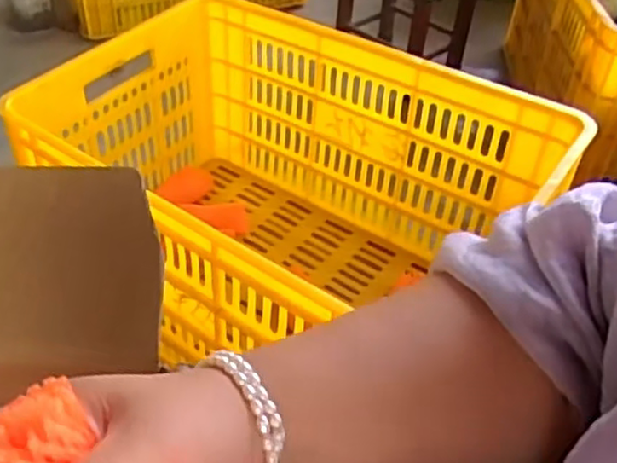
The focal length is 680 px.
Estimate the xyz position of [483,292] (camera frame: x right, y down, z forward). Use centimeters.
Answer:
(8.1, 2.8, 34.5)

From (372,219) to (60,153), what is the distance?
20.78 inches

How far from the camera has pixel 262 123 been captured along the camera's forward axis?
3.714 ft

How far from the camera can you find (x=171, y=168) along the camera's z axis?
1143 millimetres

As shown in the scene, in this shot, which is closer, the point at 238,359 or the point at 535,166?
the point at 238,359

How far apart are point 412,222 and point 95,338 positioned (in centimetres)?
66.5

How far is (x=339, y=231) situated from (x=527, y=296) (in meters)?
0.79

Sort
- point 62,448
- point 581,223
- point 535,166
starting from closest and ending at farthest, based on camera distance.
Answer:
point 62,448
point 581,223
point 535,166

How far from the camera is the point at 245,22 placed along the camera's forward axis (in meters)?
1.03

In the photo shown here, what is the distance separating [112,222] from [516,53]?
1264 mm

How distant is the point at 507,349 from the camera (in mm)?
331

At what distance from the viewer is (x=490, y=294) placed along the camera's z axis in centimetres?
34.2

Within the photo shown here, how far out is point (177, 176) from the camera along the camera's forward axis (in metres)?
1.13

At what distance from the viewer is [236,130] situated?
1.17 metres

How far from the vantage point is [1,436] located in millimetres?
223

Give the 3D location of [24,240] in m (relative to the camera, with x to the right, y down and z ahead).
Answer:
(-0.215, 0.007, 0.491)

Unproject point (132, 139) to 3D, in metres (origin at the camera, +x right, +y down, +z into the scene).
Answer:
(-0.276, -0.144, 1.027)

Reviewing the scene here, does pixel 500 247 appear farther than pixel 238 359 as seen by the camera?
Yes

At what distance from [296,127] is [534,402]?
0.82 meters

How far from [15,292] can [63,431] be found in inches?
11.56

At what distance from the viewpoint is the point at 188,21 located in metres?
1.02

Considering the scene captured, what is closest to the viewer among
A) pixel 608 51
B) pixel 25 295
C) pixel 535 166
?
pixel 25 295

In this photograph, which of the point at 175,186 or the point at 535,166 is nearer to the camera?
the point at 535,166
